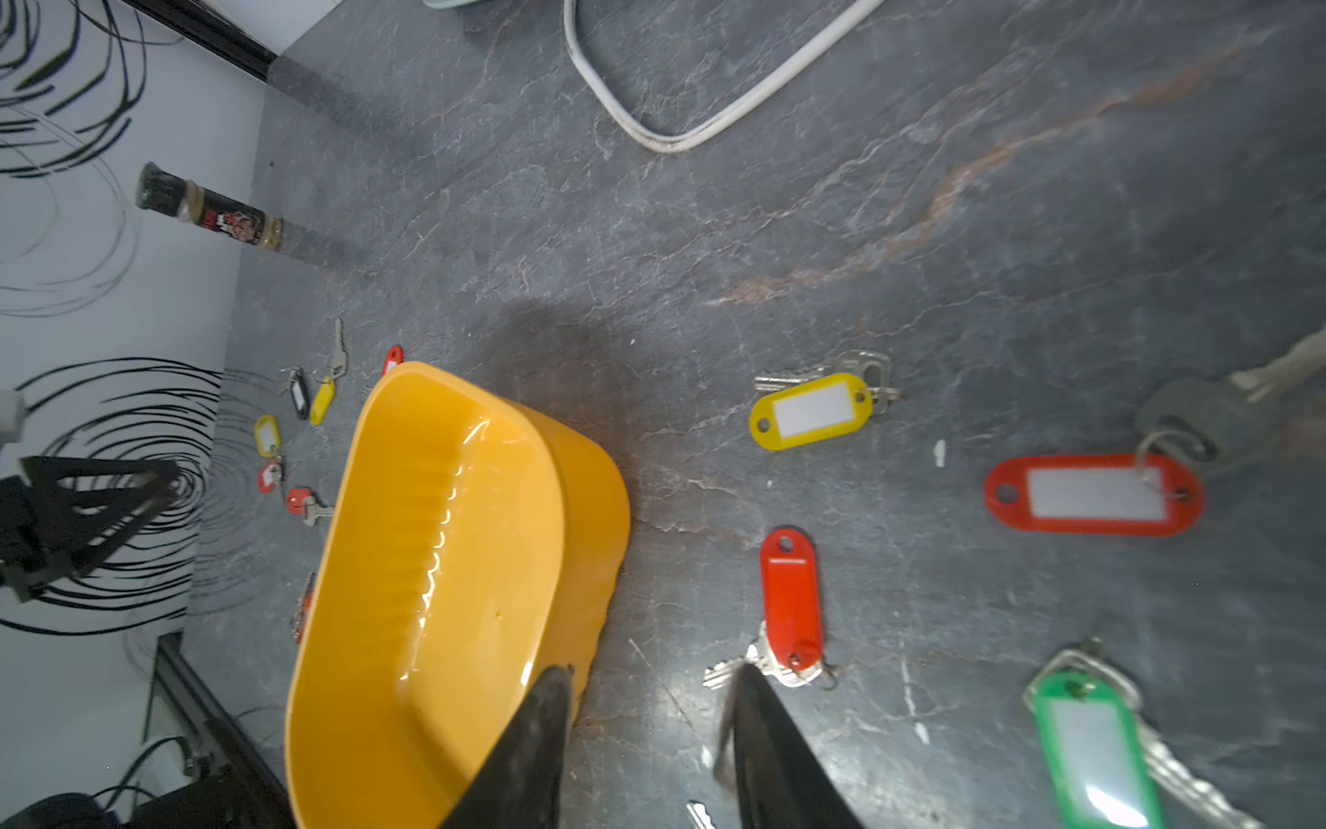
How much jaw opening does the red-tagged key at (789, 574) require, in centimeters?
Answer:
I'd put it at 2.1 centimeters.
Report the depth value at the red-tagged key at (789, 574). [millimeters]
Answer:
185 millimeters.
